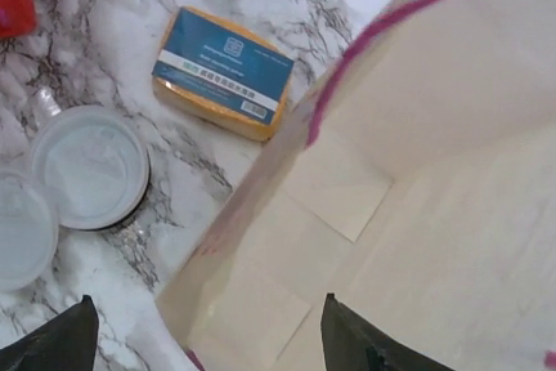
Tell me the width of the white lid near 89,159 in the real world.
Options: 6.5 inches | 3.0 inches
3.0 inches
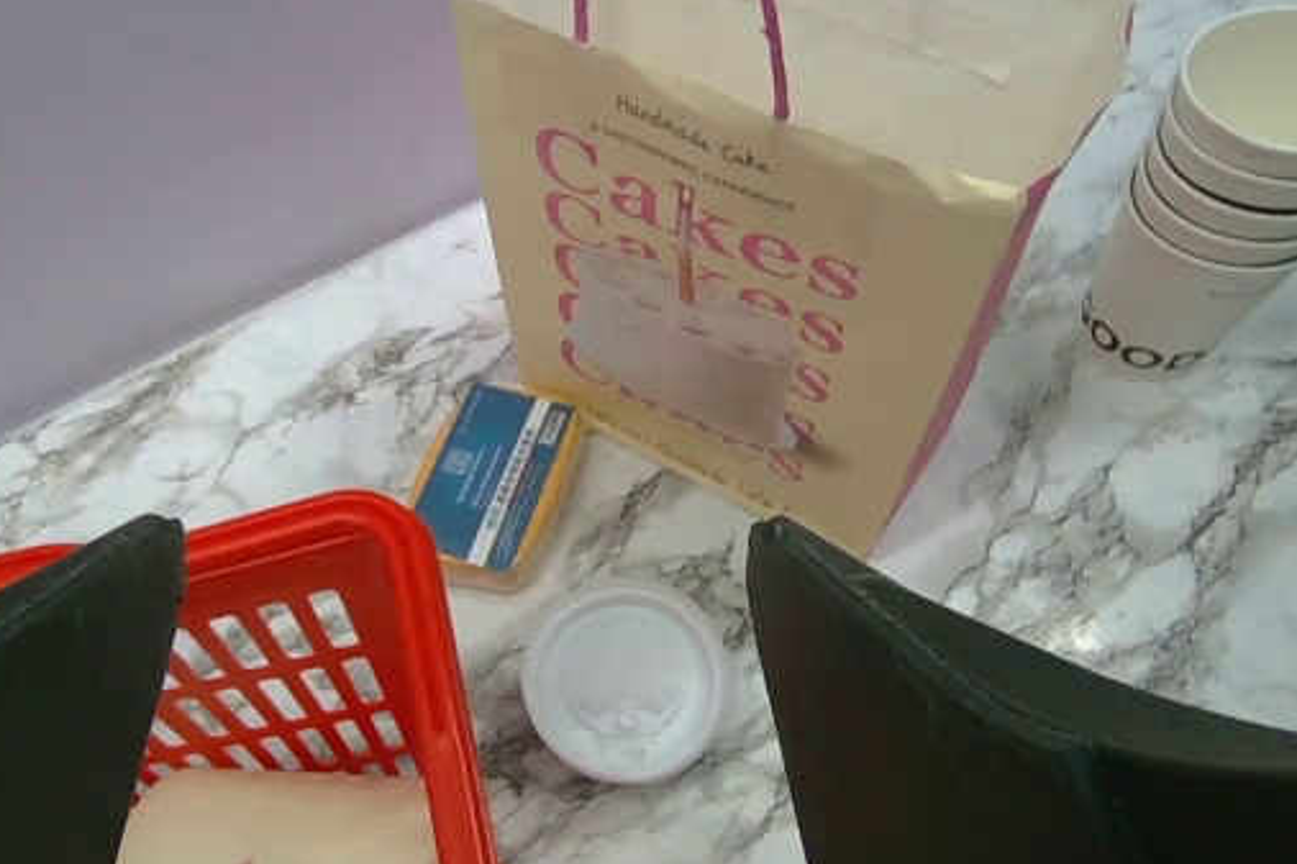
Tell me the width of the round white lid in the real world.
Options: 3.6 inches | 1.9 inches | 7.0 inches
3.6 inches
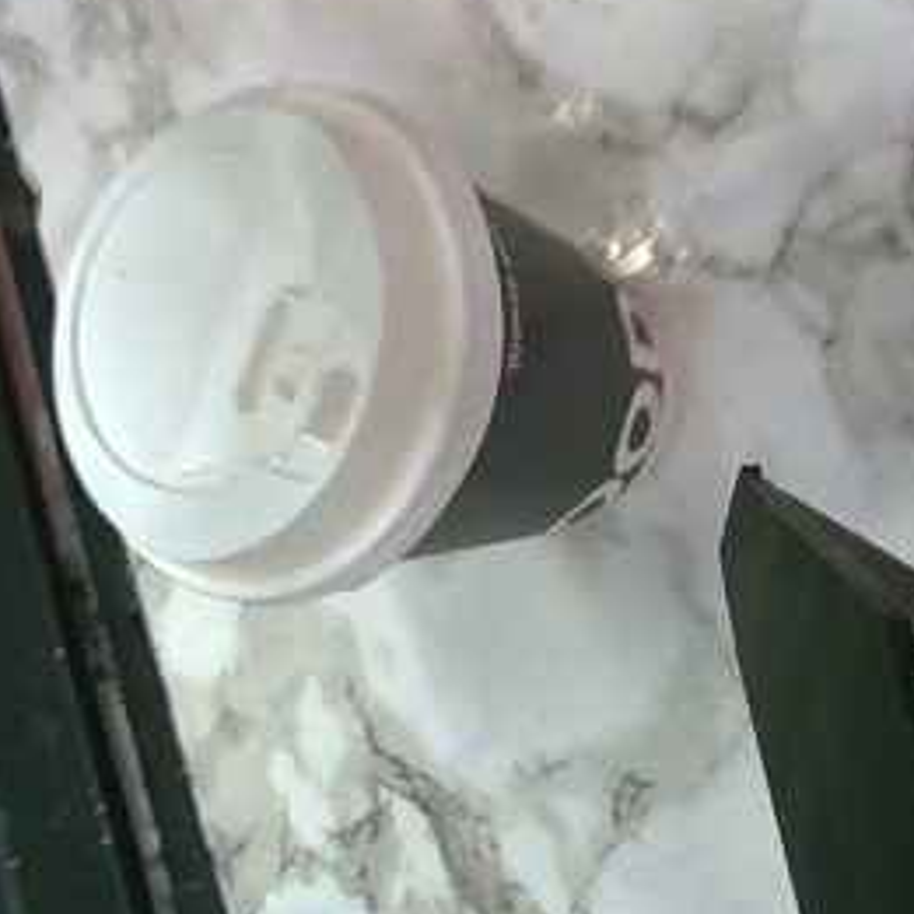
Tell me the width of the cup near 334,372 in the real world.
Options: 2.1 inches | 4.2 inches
4.2 inches
